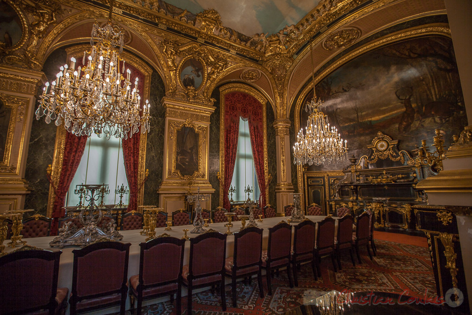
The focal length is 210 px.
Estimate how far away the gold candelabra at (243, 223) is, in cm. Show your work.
Edge pixels: (240, 215), (240, 230)
Real span ~ 27.0 cm
Span in the image = 230 - 215 = 15 px
Depth = focal length * real span / span in the image = 210 * 27.0 / 15 = 378.0 cm
